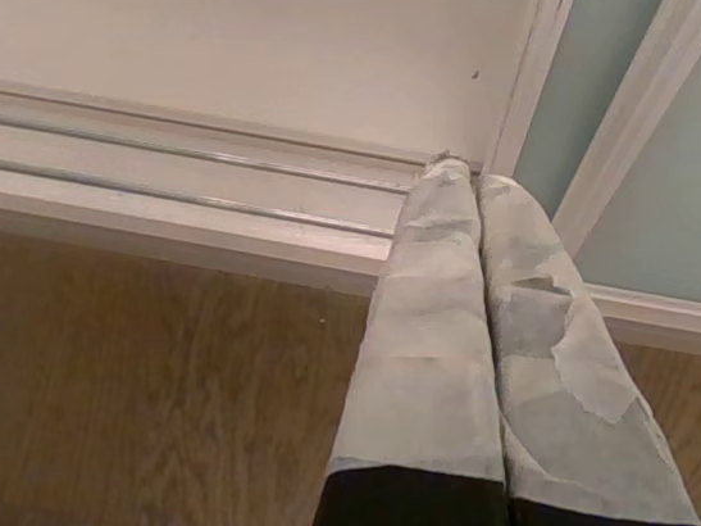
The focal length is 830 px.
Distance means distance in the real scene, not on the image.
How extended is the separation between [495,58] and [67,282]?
17.05 inches

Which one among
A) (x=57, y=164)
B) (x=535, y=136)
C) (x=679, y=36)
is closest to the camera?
(x=679, y=36)

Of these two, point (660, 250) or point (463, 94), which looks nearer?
point (660, 250)

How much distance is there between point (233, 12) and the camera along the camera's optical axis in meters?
0.75

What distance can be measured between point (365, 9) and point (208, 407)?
15.03 inches

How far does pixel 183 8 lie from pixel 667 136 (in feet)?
1.58

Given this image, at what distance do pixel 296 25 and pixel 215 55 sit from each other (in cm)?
7.8

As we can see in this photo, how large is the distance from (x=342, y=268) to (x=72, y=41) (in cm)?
32.0

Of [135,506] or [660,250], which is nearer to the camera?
[660,250]

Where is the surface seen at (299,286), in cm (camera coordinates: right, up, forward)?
(-4.5, -2.1, 74.6)

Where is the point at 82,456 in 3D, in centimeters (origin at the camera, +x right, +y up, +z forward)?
(-22.2, -16.0, 69.8)

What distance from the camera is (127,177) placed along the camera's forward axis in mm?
705

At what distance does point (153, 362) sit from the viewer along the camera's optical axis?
0.72 m

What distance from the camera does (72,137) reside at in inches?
28.32

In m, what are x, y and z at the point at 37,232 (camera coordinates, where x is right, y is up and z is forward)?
(-0.283, 0.028, 0.760)

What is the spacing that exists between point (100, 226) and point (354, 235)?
0.729 feet

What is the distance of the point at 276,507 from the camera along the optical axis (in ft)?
2.24

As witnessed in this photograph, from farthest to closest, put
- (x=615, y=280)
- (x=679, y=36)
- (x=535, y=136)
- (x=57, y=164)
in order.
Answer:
(x=57, y=164) > (x=615, y=280) > (x=535, y=136) > (x=679, y=36)

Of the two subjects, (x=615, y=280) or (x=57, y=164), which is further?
(x=57, y=164)

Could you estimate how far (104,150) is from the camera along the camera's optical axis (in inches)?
28.10

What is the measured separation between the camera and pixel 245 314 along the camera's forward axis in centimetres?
73.9

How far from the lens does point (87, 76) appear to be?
0.73 meters

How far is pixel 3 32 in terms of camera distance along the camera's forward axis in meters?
0.74
